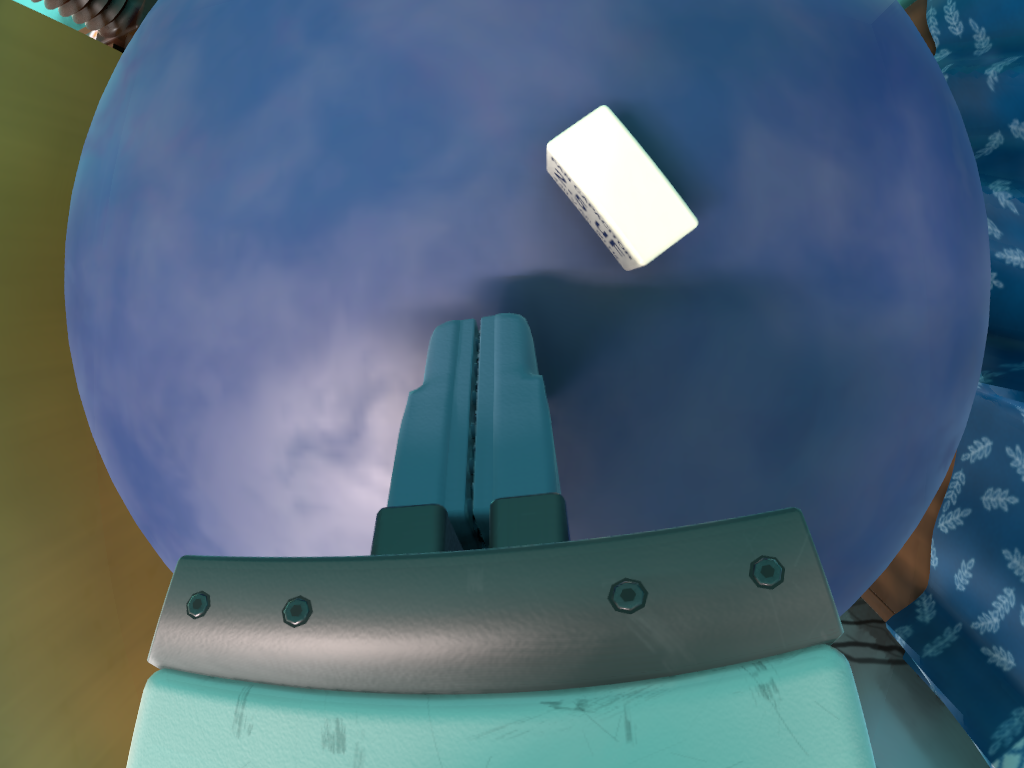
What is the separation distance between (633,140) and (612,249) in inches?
1.19

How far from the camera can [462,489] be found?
8.4cm

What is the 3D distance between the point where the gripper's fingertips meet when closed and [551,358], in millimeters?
20

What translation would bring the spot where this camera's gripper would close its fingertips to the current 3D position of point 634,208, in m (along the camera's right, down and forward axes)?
(0.032, -0.038, -0.018)

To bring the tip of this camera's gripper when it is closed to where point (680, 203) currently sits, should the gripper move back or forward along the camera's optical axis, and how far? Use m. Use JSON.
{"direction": "back", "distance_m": 0.019}

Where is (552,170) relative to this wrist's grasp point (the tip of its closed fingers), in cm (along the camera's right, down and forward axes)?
(1.5, -5.2, -0.4)

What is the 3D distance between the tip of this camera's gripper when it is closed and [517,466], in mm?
49

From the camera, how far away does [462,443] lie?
91mm

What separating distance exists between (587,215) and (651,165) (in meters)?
0.02

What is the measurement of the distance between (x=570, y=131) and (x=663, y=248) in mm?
34

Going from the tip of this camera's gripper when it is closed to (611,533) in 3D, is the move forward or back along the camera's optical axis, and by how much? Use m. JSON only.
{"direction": "forward", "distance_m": 0.021}

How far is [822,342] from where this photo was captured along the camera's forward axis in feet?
0.46

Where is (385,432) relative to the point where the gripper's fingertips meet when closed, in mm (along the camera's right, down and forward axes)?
(-32, 16, 20)

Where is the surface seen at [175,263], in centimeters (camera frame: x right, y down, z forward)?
(-11.2, -4.0, 14.9)

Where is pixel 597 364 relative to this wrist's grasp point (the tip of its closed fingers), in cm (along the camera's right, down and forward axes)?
(2.8, -0.4, 1.2)

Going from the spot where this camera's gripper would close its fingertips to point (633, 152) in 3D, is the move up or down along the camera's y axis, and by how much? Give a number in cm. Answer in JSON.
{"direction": "up", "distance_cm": 5.1}

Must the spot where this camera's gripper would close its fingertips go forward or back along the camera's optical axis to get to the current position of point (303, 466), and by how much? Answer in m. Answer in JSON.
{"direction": "forward", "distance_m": 0.024}

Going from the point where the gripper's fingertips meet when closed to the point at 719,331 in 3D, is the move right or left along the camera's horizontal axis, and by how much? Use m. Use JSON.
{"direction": "right", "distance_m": 0.063}

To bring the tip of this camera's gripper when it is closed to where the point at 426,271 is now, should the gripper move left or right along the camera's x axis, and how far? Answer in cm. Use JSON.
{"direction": "left", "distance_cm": 1.8}

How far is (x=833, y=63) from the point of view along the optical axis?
0.415ft
